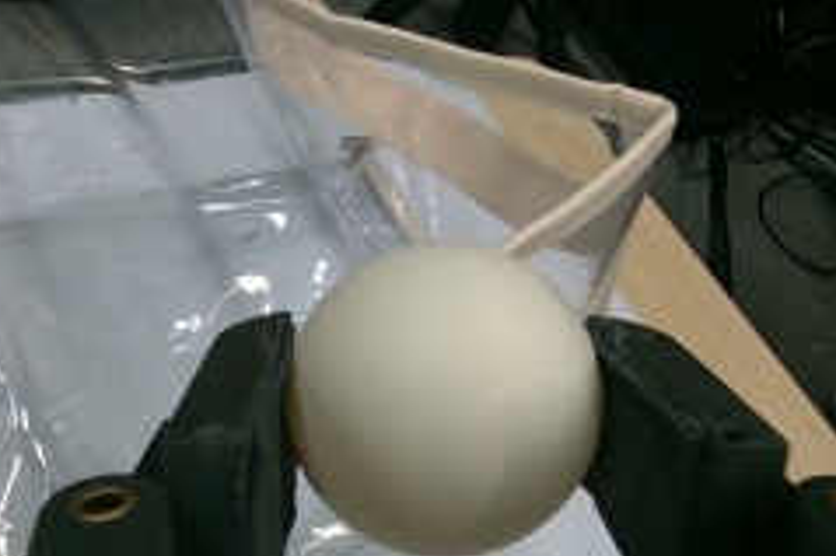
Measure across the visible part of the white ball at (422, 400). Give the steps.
True size ≈ 3.6 cm
Edges: (292, 400), (599, 400)
Size in the image = 599 − 292 = 307 px
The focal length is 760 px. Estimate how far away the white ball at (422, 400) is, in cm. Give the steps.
Distance from the camera = focal length × true size / size in the image = 760 × 3.6 / 307 = 8.9 cm
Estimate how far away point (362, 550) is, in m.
0.318
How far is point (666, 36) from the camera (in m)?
1.456
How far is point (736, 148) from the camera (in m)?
1.607
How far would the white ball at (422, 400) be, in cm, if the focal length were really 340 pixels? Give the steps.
Distance from the camera = focal length × true size / size in the image = 340 × 3.6 / 307 = 4.0 cm
